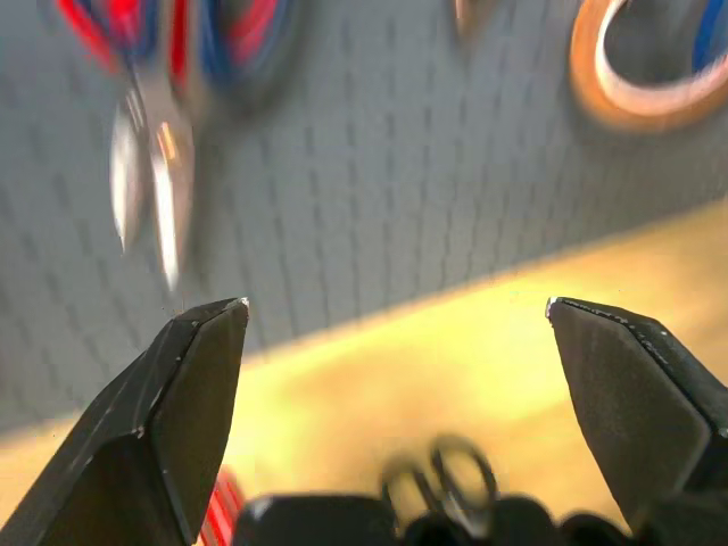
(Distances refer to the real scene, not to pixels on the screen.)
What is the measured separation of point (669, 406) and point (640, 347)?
0.43 inches

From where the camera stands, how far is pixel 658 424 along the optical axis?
0.232 feet

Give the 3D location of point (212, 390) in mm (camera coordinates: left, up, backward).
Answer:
(27, -20, -80)

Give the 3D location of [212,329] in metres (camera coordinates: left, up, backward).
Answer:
(0.028, -0.010, -0.083)

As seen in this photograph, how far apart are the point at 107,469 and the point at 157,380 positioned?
14mm

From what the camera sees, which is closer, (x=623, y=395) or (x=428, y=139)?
(x=623, y=395)

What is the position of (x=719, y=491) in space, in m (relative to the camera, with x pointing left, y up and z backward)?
(-0.049, -0.030, -0.061)

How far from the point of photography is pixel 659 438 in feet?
0.232

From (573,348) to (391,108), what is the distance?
21.9 cm

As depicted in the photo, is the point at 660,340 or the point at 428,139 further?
the point at 428,139

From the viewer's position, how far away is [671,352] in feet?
0.240

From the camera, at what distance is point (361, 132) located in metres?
0.281

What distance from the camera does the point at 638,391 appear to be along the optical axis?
0.075 m

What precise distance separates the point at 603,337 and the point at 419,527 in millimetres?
54

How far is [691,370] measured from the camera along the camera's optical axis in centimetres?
6.9

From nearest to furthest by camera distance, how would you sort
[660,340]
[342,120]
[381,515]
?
[381,515]
[660,340]
[342,120]

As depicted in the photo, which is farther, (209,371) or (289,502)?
(209,371)

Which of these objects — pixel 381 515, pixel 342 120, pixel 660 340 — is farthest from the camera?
pixel 342 120

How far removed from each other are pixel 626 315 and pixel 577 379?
0.019m

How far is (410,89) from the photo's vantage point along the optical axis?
0.275 m

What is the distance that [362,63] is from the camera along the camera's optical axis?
0.254 m

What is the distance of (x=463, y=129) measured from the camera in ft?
1.013
